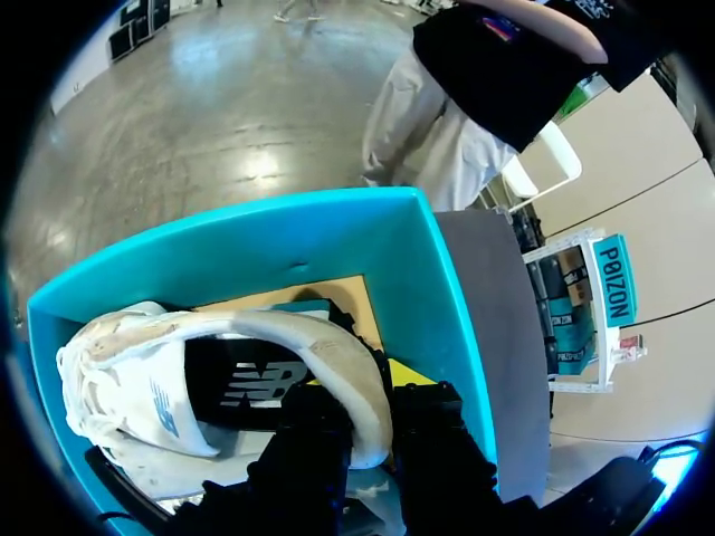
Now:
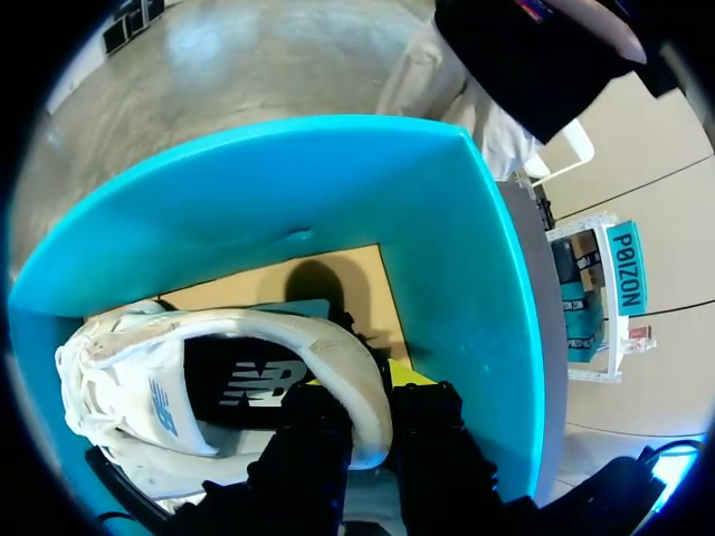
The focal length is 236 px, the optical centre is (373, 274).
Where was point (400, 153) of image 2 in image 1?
[370, 214]
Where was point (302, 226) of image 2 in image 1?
[300, 261]
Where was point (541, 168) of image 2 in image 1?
[527, 185]
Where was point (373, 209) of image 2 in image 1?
[354, 249]
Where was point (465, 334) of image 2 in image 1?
[425, 346]
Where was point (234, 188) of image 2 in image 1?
[252, 240]
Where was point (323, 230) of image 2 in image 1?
[316, 265]
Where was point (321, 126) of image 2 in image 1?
[312, 203]
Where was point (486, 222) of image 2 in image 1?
[432, 264]
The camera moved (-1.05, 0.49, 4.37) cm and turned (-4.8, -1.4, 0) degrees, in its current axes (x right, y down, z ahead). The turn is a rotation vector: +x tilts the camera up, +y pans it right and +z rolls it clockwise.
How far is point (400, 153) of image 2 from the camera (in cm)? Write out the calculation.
Same point in image 1: (370, 214)
Lens distortion: too large to triangulate
Estimated depth: about 9.4 cm
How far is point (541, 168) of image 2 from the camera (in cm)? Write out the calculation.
Same point in image 1: (527, 185)
Lens distortion: too large to triangulate
Estimated depth: about 103.2 cm
